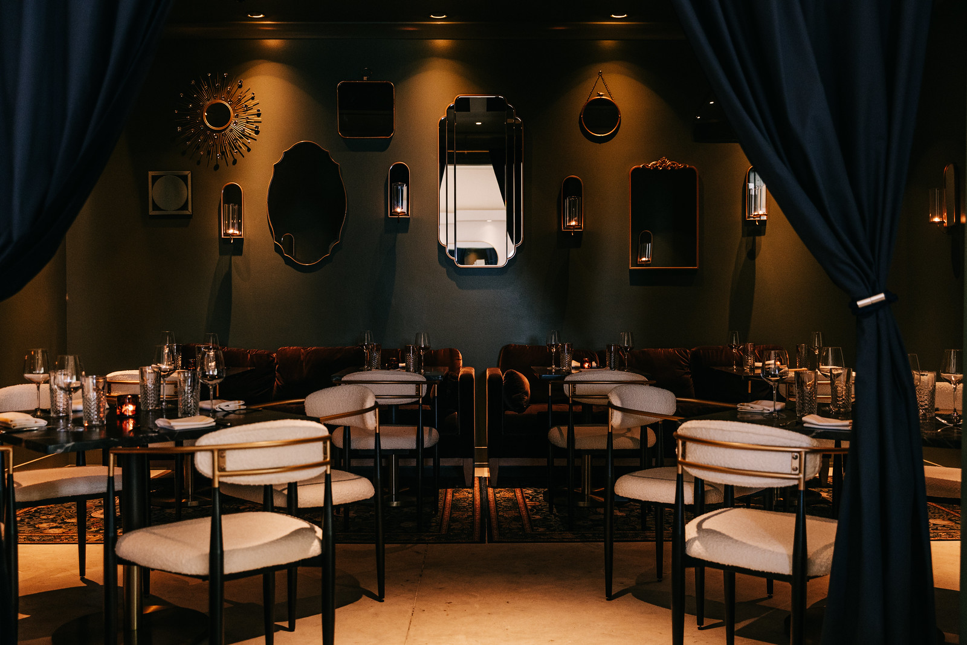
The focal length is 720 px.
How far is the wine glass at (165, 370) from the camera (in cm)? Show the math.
Edge pixels: (164, 343), (164, 409)
Real size ≈ 29.8 cm
Size in pixels = 409 - 343 = 66 px
Depth = focal length · real size / size in pixels = 720 · 29.8 / 66 = 325.1 cm
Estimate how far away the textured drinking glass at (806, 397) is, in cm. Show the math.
Edge pixels: (800, 370), (802, 417)
Real size ≈ 19.0 cm
Size in pixels = √((802 - 800)² + (417 - 370)²) = 47 px
Depth = focal length · real size / size in pixels = 720 · 19.0 / 47 = 291.1 cm
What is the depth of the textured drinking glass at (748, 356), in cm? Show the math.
Edge pixels: (748, 343), (749, 374)
Real size ≈ 19.6 cm
Size in pixels = √((749 - 748)² + (374 - 343)²) = 31 px
Depth = focal length · real size / size in pixels = 720 · 19.6 / 31 = 455.2 cm
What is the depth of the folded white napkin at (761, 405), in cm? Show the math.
Edge pixels: (737, 405), (785, 407)
Real size ≈ 20.0 cm
Size in pixels = √((785 - 737)² + (407 - 405)²) = 48 px
Depth = focal length · real size / size in pixels = 720 · 20.0 / 48 = 300.0 cm
